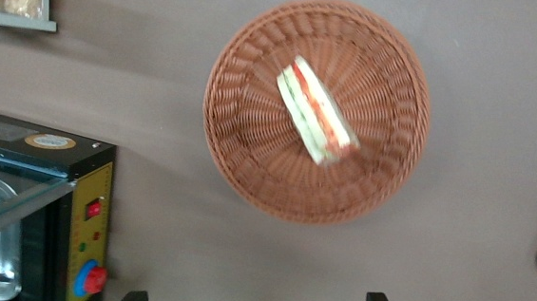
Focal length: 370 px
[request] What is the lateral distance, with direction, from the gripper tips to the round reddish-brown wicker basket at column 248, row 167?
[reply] 4.3 centimeters left, more or less.
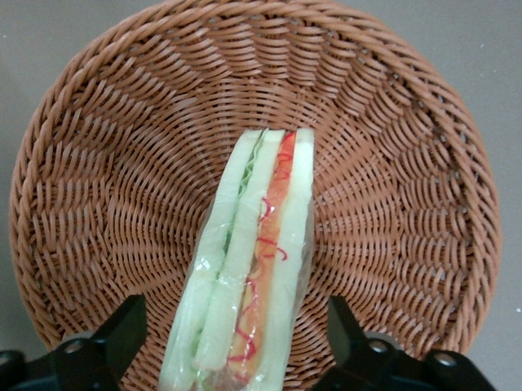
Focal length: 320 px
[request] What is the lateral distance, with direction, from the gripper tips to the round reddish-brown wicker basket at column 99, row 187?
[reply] 10.7 centimeters left, more or less.
